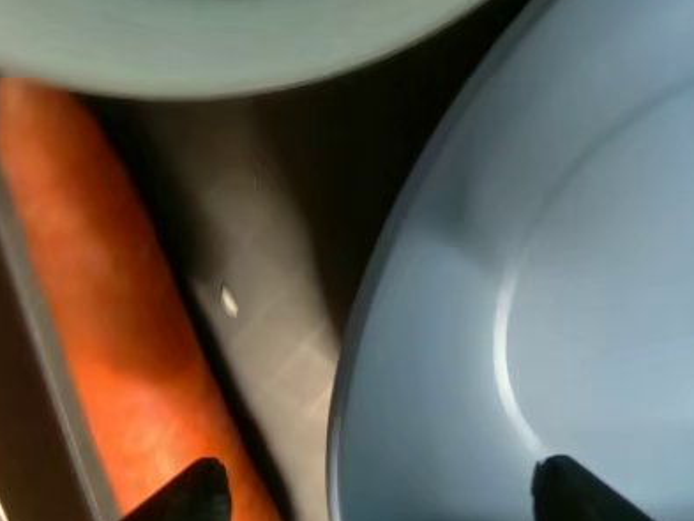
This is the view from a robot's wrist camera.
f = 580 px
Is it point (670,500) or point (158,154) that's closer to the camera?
Point (158,154) is closest.

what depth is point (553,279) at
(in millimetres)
129 millimeters or so.

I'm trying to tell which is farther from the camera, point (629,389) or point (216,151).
Point (629,389) lies farther out.

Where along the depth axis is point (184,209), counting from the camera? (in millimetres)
The camera is 118 millimeters from point (184,209).

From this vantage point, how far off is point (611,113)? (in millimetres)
It's 114 millimeters away.

